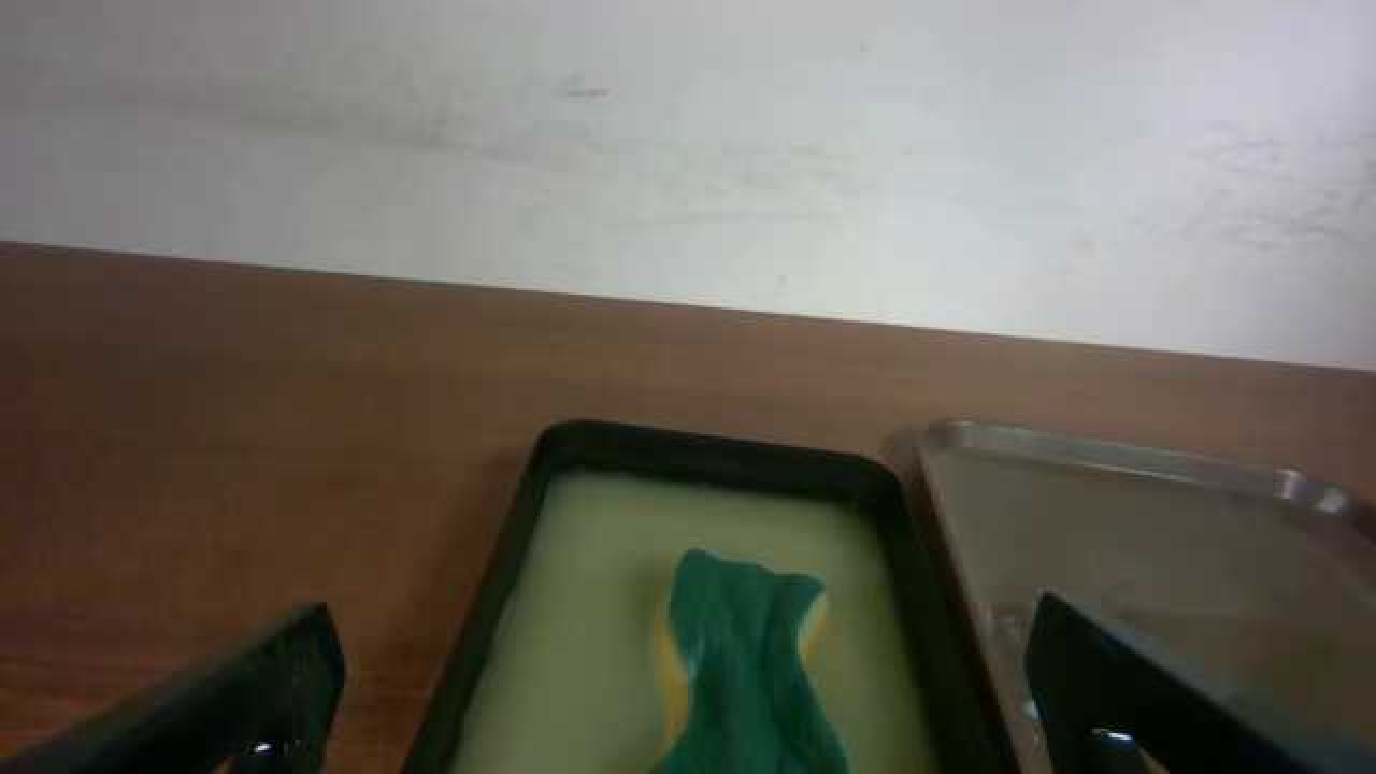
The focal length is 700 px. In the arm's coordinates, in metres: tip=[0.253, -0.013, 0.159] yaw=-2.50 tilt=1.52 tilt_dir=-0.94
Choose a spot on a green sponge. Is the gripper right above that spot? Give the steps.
Green sponge: pixel (738, 626)
Spot straight below the gripper: below the image
Error right in the image ≈ 0.037 m
Error up in the image ≈ 0.127 m
Image right, in the arm's axes = (cos(yaw), sin(yaw)) = (cos(-2.50), sin(-2.50)) = (-0.801, -0.598)
Image up, in the arm's axes = (-sin(yaw), cos(yaw)) = (0.598, -0.801)
Move = error right * image right + error up * image up = 0.037 * (-0.801, -0.598) + 0.127 * (0.598, -0.801) = (0.046, -0.124) m
New position = tip + move = (0.253, -0.013) + (0.046, -0.124) = (0.299, -0.137) m
Length of the move = sqrt(0.046^2 + (-0.124)^2) = 0.132 m
Lined up (within 0.02 m)? 0.132 >= 0.02, so no
